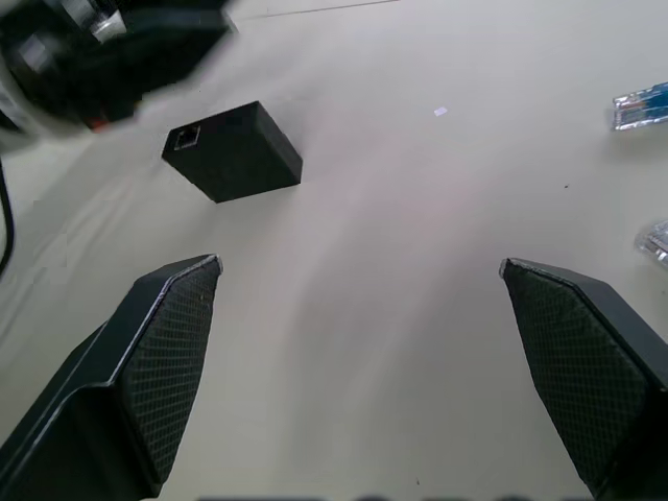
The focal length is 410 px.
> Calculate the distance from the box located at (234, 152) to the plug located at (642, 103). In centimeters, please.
16.4 cm
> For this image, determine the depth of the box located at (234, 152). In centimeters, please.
19.7 cm
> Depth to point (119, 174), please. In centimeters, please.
30.8 cm
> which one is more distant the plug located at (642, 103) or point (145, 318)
The plug located at (642, 103)
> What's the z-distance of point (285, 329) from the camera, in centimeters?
16.2 cm
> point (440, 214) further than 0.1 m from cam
Yes
